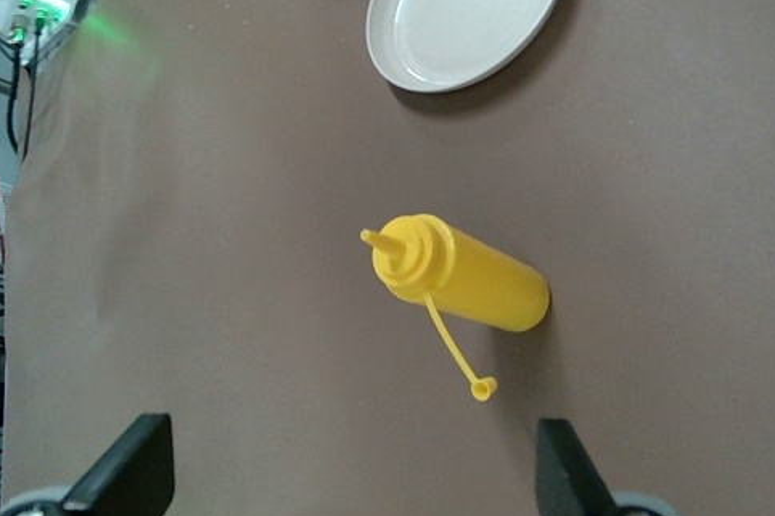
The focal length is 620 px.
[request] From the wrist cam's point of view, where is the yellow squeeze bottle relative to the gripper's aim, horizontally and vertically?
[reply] right: 27 mm; up: 12 mm
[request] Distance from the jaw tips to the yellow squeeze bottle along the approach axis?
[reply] 153 mm
